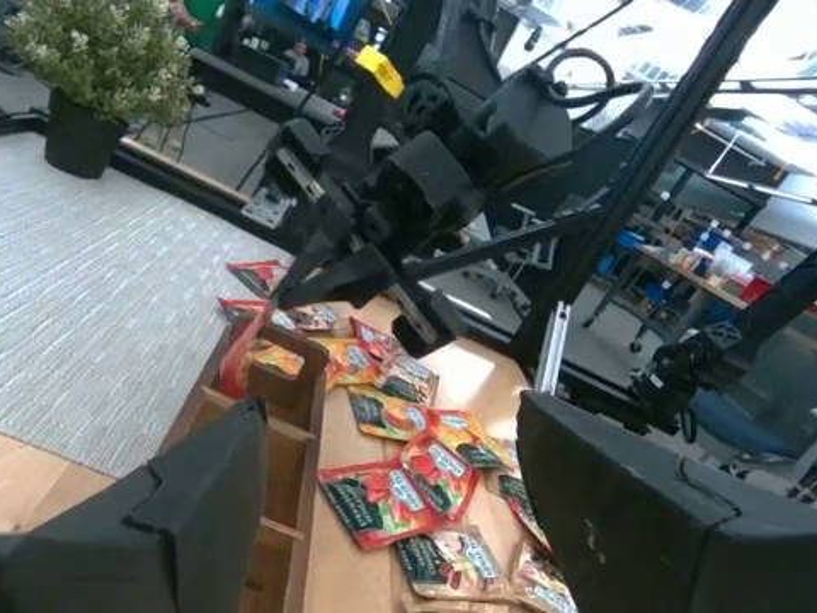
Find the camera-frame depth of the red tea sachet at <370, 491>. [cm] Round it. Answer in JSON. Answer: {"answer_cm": 37}
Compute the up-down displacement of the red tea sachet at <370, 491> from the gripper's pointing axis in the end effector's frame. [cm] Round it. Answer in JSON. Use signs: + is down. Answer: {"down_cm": 18}
